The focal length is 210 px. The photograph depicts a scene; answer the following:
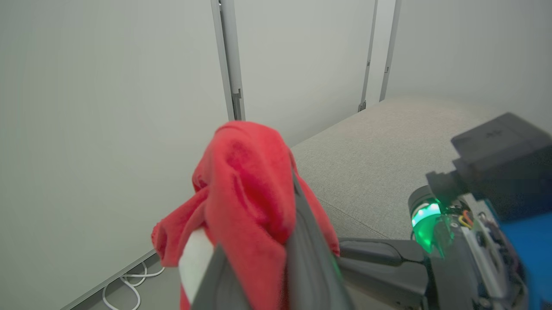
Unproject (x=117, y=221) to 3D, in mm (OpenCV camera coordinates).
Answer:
(-427, 199, 555)

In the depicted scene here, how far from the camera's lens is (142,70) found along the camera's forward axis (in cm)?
50.2

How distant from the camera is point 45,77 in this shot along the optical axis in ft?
1.248

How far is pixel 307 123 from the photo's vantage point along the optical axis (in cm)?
109.1

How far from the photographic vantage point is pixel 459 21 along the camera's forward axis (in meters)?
0.936

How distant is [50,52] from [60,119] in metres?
0.131

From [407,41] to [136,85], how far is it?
4.306 ft

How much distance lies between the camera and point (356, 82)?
52.39 inches

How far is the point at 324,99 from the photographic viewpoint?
1.125 metres

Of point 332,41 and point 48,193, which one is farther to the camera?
point 332,41

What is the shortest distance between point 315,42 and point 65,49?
2.773 ft

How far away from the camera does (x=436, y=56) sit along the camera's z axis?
41.83 inches

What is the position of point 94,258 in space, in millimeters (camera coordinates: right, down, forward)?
(-480, 297, 534)

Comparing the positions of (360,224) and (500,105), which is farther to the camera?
(500,105)

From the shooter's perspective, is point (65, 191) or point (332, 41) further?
point (332, 41)

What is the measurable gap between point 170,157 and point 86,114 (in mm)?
224

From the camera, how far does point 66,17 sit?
377 mm

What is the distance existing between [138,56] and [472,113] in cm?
111.7

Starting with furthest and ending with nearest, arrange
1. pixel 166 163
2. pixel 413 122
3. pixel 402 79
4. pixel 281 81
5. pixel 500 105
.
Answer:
pixel 402 79, pixel 500 105, pixel 281 81, pixel 413 122, pixel 166 163

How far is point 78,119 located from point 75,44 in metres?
0.152

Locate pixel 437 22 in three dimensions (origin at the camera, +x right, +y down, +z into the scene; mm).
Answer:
(803, -623, 1005)

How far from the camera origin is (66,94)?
41.1 centimetres

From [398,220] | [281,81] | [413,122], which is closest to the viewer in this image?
[398,220]
